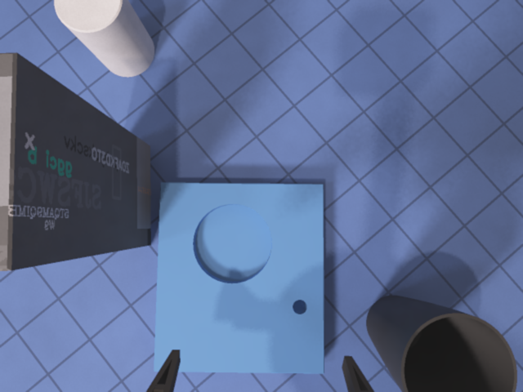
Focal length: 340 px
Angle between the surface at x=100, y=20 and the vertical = 90 degrees
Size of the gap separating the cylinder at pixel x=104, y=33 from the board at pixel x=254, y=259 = 3in
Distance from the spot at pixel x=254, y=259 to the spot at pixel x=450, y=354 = 5in
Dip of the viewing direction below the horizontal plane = 85 degrees
